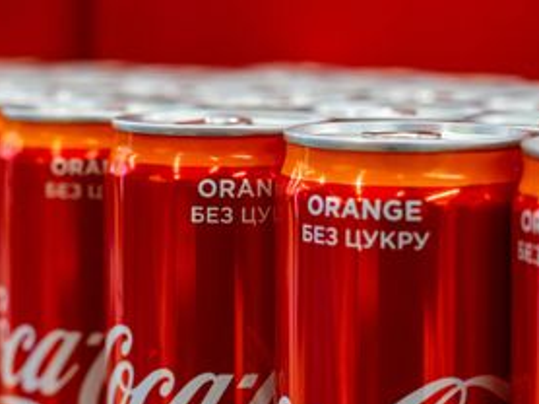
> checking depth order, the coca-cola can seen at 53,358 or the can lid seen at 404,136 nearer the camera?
Of the coca-cola can seen at 53,358 and the can lid seen at 404,136, the lower depth value goes to the can lid.
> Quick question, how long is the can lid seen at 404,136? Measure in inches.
The estimate for the length of the can lid seen at 404,136 is 2 inches.
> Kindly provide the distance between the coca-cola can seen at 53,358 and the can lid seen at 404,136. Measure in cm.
As the crow flies, the coca-cola can seen at 53,358 to the can lid seen at 404,136 is 13 centimeters.
